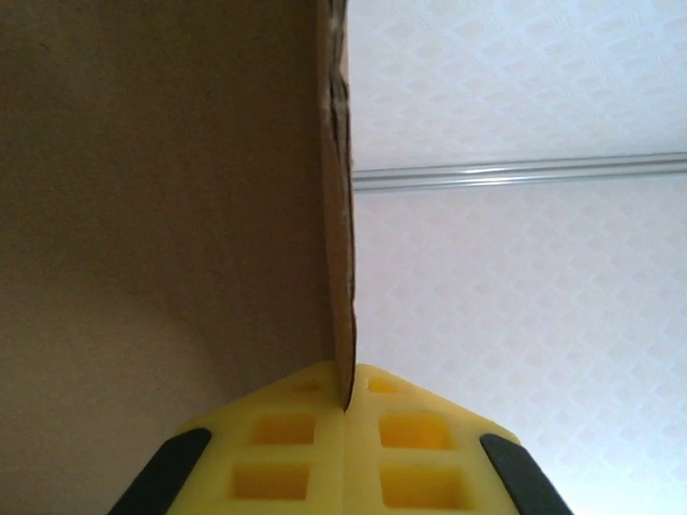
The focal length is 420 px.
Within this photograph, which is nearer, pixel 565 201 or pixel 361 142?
pixel 361 142

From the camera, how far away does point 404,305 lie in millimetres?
750

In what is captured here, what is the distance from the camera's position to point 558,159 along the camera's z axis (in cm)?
75.3

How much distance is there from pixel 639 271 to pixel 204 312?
2.761 ft

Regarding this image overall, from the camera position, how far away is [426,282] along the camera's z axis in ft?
2.482

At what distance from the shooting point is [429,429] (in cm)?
7.0

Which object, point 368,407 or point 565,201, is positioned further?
point 565,201

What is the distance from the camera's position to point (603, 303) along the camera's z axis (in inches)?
28.84

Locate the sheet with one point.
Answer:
(160, 215)

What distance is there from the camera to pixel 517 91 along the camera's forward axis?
1.754 ft

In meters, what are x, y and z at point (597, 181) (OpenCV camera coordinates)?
(0.472, -0.137, 0.771)

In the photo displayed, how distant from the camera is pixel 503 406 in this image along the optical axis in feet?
2.318

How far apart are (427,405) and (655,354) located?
844 mm

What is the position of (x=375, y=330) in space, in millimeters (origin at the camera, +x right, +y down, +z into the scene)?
(58, 133, 741)

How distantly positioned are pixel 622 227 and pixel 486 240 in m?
0.246

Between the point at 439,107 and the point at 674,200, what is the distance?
527mm

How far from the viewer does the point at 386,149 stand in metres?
0.691
